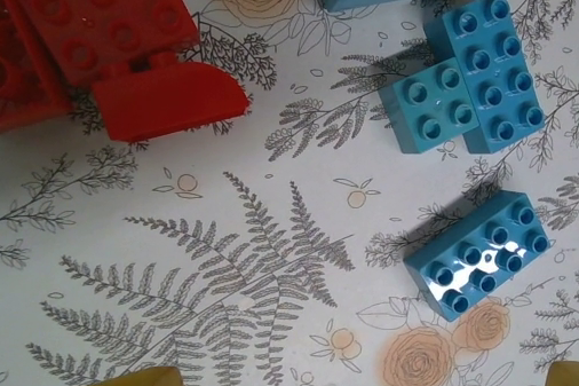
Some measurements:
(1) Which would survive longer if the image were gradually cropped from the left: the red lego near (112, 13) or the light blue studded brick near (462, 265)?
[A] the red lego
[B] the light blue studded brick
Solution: B
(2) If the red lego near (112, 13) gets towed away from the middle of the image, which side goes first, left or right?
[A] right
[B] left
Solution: B
